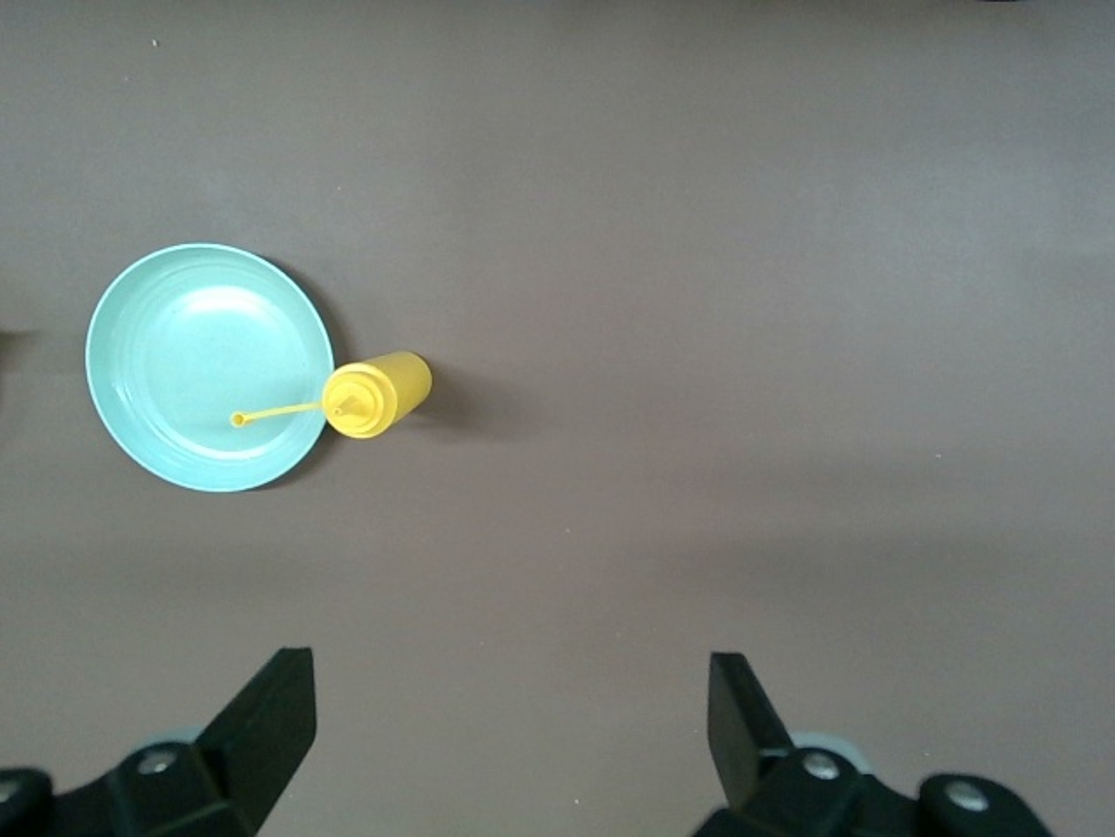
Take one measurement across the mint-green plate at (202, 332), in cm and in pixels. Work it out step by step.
Real size ≈ 19.8 cm
Opposite edges: (209, 244), (209, 490)
Size in pixels = 490 − 244 = 246 px
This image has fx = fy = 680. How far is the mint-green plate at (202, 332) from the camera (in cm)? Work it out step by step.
Distance from the camera = focal length × real size / size in pixels = 680 × 19.8 / 246 = 54.7 cm
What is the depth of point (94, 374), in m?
0.536
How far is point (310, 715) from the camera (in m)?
0.152
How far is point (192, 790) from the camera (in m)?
0.100
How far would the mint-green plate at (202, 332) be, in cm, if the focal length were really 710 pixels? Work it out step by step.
Distance from the camera = focal length × real size / size in pixels = 710 × 19.8 / 246 = 57.1 cm
